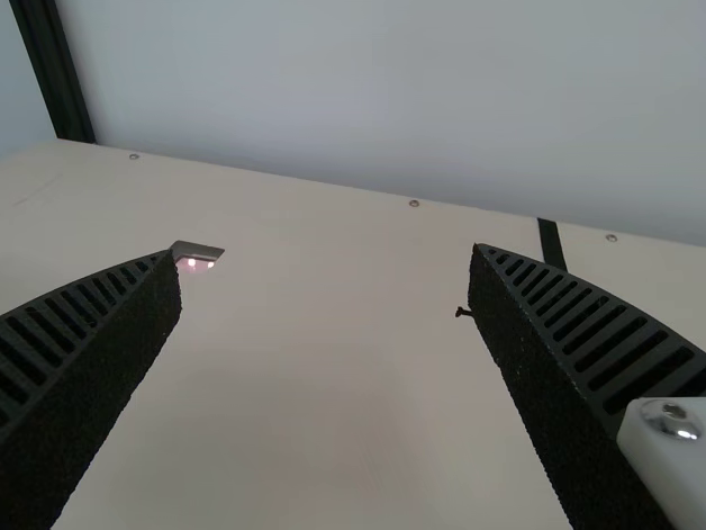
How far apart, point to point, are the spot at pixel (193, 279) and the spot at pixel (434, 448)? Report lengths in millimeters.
Around 290 mm, point to point.
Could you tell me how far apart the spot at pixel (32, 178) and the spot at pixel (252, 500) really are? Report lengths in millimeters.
Looks like 580 mm.
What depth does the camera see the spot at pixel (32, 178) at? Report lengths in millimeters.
Close to 617 mm.
